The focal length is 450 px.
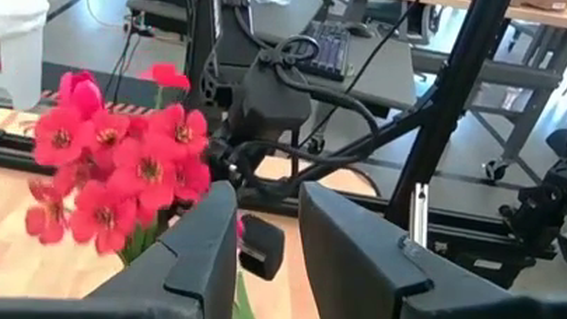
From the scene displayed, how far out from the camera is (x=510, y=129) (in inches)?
137.31

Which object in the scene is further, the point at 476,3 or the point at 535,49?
the point at 535,49

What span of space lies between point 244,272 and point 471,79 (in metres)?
0.417

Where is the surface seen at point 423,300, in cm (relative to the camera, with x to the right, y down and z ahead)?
(1.7, 1.7, 6.1)

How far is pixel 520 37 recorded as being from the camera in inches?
127.10

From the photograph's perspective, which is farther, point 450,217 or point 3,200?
point 450,217

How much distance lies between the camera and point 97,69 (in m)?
2.894

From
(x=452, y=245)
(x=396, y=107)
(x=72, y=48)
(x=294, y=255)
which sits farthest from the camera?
(x=72, y=48)

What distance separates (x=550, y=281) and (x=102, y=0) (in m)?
4.068

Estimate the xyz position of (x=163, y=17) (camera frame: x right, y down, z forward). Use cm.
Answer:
(-33.7, -39.8, 121.7)

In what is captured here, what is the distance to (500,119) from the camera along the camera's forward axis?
141.99 inches

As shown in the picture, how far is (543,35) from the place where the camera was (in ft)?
10.037

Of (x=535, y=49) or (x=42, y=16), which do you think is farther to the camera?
(x=535, y=49)

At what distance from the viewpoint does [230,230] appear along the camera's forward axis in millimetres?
84

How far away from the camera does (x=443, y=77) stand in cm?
67.9

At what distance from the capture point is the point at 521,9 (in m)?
2.778

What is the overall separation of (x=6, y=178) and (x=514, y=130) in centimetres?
303.8

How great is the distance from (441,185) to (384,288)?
111.15 inches

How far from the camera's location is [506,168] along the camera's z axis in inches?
116.45

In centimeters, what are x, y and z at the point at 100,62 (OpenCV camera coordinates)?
(-127.7, -67.6, 298.9)

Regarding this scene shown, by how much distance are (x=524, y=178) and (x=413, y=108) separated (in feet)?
8.640

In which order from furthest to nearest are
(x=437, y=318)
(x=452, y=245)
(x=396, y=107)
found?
(x=396, y=107), (x=452, y=245), (x=437, y=318)

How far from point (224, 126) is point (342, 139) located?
230.3cm
